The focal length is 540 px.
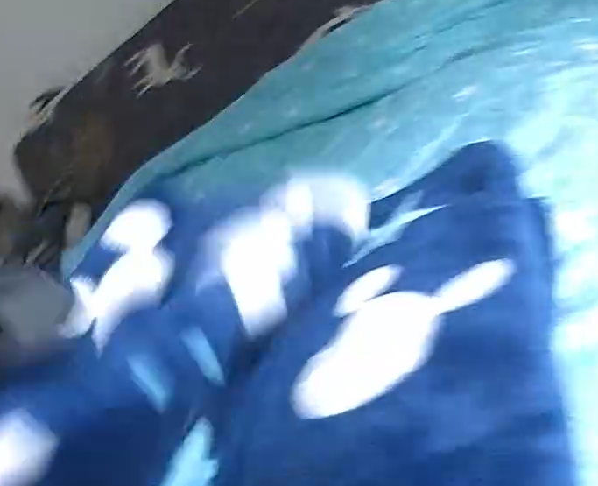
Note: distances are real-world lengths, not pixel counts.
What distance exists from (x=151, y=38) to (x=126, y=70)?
0.115m

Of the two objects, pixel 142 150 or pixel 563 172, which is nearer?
pixel 563 172

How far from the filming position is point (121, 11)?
145.8 centimetres

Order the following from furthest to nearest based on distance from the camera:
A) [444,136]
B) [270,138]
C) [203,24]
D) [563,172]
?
[203,24]
[270,138]
[444,136]
[563,172]

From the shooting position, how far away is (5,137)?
1.789 metres

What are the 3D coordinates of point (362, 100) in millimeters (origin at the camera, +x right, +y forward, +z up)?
(95, 846, 230)

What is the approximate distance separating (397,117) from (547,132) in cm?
22.6

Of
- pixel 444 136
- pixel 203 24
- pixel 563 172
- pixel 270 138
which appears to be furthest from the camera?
pixel 203 24

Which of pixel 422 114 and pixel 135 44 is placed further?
pixel 135 44

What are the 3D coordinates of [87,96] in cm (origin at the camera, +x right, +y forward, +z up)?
(-62.0, 150.1, 46.0)

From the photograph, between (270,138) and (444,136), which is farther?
(270,138)

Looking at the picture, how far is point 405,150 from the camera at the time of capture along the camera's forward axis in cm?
46.4

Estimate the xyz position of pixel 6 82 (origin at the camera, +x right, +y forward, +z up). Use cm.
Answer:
(-101.2, 166.3, 61.6)

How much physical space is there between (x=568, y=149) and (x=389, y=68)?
1.911 ft

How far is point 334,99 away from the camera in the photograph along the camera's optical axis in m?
0.886

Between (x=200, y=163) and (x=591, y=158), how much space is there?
916mm

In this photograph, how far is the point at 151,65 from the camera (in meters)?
1.386

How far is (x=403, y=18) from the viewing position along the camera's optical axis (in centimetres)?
87.4

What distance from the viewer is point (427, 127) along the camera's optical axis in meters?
0.473

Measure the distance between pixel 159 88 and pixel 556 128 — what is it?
1.200 metres

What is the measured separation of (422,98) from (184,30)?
0.988 metres

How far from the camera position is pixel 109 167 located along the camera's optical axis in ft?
4.730

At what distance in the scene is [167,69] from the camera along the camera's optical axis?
53.02 inches
